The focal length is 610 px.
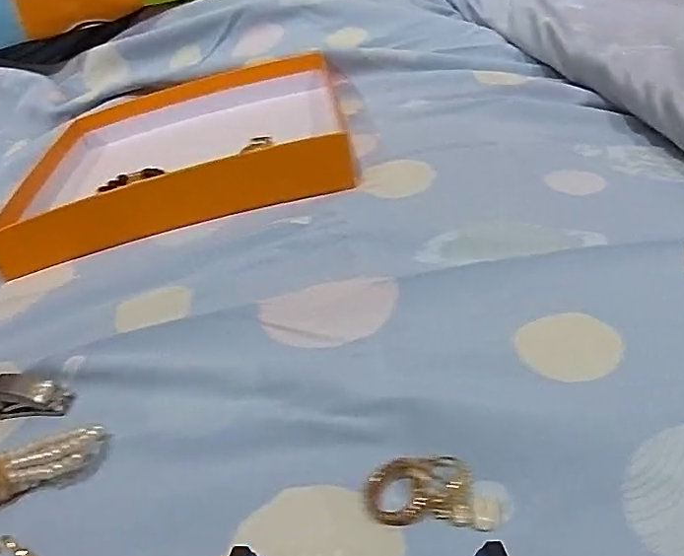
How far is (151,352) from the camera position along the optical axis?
0.216 metres

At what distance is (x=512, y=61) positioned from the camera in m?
0.450

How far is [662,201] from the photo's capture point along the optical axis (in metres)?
0.251

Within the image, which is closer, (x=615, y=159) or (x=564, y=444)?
(x=564, y=444)

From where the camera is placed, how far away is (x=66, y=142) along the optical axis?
439mm

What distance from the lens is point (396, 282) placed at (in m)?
0.227

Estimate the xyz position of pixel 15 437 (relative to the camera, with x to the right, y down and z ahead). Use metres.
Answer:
(-0.121, 0.053, 0.197)

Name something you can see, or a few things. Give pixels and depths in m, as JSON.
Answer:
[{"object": "bed", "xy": [659, 304], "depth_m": 0.193}]

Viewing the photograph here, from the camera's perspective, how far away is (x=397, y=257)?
242 millimetres

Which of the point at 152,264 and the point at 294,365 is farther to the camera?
the point at 152,264

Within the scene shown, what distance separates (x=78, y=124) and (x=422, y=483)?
436mm

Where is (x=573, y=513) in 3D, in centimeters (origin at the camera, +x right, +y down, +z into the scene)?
(5.7, 5.6, 13.4)

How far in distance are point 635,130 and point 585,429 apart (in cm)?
23.6

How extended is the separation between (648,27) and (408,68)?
18.8cm

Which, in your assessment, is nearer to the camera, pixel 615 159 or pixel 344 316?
pixel 344 316

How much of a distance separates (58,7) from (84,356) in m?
0.496

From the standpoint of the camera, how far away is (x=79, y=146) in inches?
18.15

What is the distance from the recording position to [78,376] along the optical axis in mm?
216
